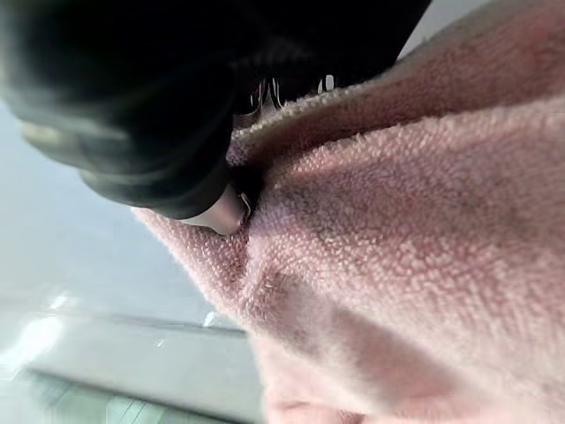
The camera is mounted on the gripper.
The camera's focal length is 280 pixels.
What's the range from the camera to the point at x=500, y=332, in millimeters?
Approximately 80 mm
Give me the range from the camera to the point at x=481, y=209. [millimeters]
Approximately 82 mm
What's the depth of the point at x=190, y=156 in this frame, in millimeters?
Approximately 73 mm
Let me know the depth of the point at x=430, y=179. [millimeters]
Approximately 85 mm
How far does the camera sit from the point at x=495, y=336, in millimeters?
Approximately 81 mm
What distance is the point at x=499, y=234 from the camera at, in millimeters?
Approximately 79 mm
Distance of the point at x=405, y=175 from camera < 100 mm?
Yes
